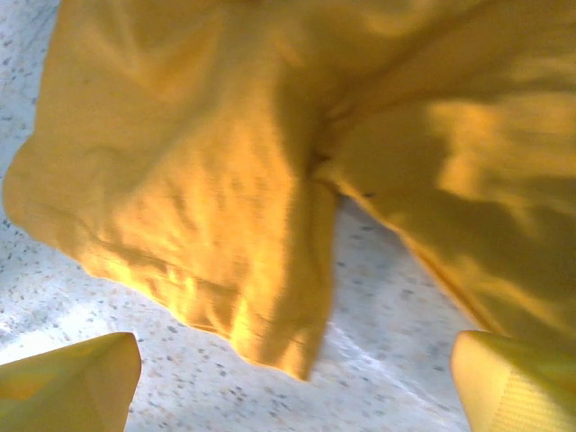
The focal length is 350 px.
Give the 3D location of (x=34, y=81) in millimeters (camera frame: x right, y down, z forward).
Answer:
(-121, -66, 166)

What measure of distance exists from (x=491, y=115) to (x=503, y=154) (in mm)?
12

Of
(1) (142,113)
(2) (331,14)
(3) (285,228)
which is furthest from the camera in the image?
(1) (142,113)

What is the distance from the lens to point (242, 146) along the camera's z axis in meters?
0.110

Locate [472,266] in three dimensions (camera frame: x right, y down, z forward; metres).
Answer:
(0.058, 0.015, 0.110)

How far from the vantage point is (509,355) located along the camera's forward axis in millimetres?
74

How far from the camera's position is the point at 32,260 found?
0.590ft

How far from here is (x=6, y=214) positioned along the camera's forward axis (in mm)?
182

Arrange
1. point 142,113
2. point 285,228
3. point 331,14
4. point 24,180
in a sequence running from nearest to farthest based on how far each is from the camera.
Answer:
1. point 331,14
2. point 285,228
3. point 142,113
4. point 24,180

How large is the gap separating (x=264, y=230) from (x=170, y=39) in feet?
0.257

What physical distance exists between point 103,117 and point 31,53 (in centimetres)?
5.3

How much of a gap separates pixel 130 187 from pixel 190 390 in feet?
0.303

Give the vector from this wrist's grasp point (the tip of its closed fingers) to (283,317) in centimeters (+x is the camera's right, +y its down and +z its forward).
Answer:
(-0.4, 0.1, 3.6)

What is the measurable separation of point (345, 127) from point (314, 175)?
2.0 cm

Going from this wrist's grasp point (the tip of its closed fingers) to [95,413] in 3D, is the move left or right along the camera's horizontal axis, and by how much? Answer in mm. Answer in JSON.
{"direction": "left", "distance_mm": 43}

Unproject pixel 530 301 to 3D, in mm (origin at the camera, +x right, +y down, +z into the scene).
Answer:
(73, 25, 106)

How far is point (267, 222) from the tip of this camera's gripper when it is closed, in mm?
43

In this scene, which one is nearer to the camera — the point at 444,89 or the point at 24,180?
the point at 444,89

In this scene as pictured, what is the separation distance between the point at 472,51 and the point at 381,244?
0.214 ft

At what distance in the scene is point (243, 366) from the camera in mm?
146

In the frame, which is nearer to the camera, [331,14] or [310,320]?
[331,14]

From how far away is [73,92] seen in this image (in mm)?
158

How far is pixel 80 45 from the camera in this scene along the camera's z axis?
15.3cm

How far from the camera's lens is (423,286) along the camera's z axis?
0.119 meters

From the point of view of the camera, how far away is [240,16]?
0.368 ft

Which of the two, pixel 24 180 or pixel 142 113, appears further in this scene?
pixel 24 180

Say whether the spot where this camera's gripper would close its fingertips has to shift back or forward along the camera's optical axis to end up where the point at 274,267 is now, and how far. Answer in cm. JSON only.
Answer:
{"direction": "forward", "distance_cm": 3.1}
